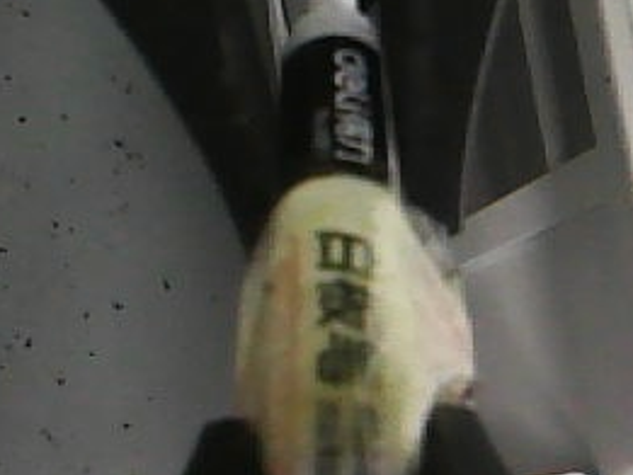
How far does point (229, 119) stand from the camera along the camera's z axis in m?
0.130

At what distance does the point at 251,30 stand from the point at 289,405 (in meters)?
0.040

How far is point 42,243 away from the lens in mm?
1084

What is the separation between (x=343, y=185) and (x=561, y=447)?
0.358 meters

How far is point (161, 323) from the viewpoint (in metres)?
1.098

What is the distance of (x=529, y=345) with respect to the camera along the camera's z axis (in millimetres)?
479

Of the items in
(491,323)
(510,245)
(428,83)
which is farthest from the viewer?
(491,323)

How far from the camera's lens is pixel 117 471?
1059 millimetres

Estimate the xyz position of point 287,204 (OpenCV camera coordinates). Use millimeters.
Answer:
(-3, -4, 129)

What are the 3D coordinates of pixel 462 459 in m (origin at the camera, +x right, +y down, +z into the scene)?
(0.012, 0.019, 0.103)

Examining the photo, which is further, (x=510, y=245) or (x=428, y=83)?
(x=510, y=245)

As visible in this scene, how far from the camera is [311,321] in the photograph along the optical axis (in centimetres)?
11.4

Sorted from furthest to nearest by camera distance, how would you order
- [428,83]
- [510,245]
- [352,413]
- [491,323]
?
[491,323], [510,245], [428,83], [352,413]

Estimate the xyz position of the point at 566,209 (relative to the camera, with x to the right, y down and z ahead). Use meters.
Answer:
(0.090, -0.010, 0.427)

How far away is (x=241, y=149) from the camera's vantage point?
0.436ft

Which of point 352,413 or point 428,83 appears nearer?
point 352,413

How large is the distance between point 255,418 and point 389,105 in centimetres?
4.8

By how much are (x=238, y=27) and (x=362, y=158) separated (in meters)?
0.021

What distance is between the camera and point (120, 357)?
1.081 meters

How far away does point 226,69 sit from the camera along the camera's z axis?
126 millimetres

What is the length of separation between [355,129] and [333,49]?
0.048 ft

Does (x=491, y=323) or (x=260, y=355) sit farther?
(x=491, y=323)

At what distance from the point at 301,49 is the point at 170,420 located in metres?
0.961
